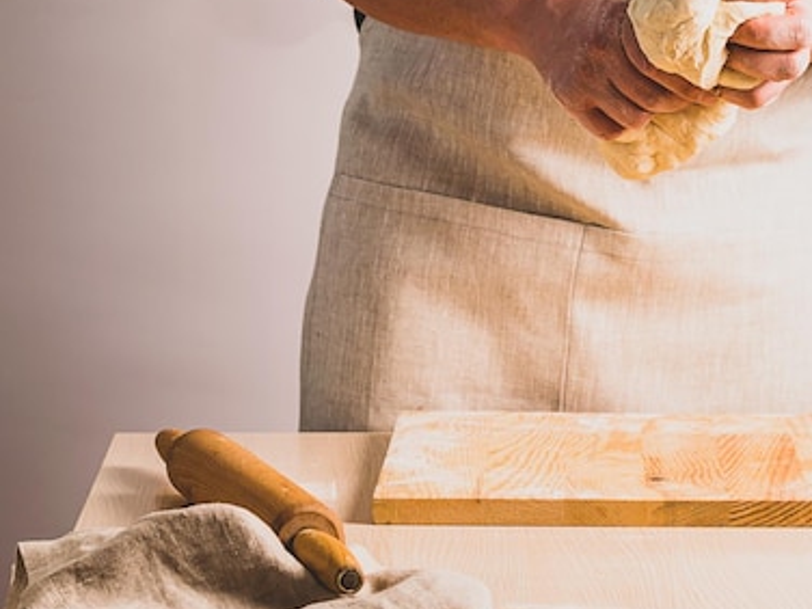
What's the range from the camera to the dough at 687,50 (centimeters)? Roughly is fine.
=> 227 cm.
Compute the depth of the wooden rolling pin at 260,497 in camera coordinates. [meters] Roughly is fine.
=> 2.09 m.
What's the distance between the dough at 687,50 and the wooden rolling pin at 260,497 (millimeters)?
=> 534 mm.
